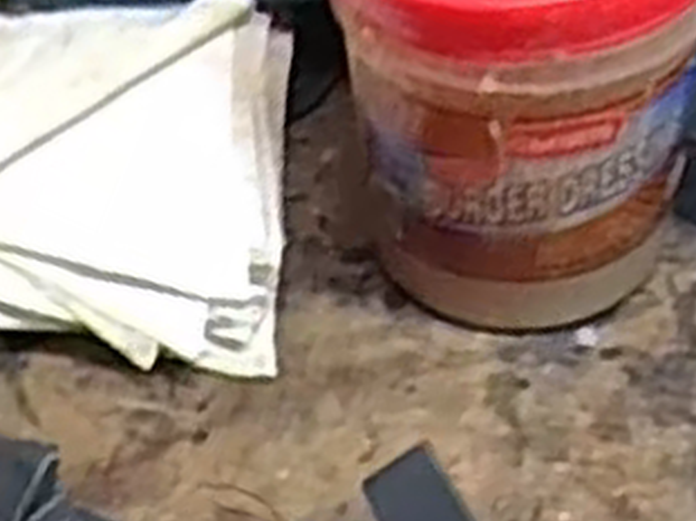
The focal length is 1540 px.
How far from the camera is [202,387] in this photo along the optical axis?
1.714 ft

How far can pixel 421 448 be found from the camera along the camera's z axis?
49.5 centimetres

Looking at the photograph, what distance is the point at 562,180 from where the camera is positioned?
18.89 inches

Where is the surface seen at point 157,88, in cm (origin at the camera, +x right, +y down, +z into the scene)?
(-6.7, -6.0, 54.6)

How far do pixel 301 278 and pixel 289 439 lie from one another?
7.4 cm

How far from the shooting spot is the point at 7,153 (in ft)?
1.734

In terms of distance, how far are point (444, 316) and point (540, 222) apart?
0.067 m

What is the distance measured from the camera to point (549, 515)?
18.73 inches

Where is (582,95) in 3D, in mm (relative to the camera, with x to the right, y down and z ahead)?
(69, -49, 455)

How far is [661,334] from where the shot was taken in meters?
0.528

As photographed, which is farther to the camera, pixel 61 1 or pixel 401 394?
pixel 61 1

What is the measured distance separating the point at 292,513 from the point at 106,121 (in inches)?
6.12

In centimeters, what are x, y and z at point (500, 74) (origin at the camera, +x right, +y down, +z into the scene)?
(4.4, -5.3, 44.6)

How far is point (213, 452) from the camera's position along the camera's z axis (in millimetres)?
503

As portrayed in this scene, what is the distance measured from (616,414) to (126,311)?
16.8cm

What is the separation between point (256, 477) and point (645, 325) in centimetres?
14.6

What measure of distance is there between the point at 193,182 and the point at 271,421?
8.8cm

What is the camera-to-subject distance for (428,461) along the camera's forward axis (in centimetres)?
49.2

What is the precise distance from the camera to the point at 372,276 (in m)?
0.556
